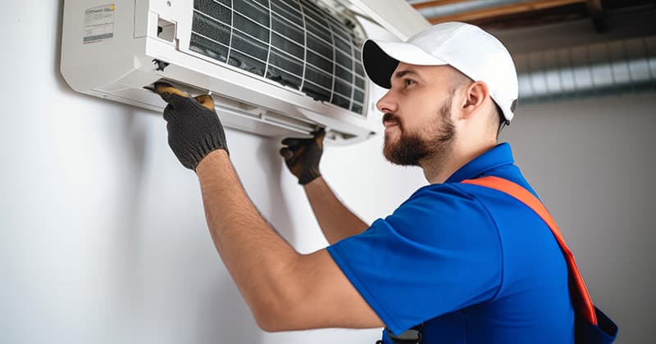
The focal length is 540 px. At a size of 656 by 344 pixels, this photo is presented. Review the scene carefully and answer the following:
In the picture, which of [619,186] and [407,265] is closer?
[407,265]

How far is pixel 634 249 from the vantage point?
2576 mm

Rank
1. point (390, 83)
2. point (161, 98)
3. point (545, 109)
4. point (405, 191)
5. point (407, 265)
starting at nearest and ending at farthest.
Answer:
point (407, 265)
point (161, 98)
point (390, 83)
point (405, 191)
point (545, 109)

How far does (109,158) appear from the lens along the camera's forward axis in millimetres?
1014

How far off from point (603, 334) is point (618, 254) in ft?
6.09

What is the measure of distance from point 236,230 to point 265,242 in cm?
5

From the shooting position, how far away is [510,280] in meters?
0.86

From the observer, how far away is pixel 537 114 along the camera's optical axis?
284 cm

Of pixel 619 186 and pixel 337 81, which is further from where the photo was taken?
pixel 619 186

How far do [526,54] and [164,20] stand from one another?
2.16 metres

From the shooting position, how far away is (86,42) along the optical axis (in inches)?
34.9

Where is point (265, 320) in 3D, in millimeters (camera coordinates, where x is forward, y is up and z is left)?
(796, -219, 92)

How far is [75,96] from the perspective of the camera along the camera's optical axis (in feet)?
3.17

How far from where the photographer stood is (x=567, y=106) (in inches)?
109

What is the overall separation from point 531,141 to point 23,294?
8.34 feet

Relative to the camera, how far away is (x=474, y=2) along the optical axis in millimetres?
2260

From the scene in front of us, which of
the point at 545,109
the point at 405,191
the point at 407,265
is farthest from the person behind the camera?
the point at 545,109

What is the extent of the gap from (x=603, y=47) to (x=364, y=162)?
4.41 feet

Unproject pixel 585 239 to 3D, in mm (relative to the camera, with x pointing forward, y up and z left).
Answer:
(2676, -335, -1276)

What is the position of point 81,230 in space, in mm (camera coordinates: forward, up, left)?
(959, -104, 437)

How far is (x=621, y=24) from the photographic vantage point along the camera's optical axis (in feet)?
8.93

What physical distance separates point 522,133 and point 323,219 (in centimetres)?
178

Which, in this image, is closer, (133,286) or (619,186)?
(133,286)
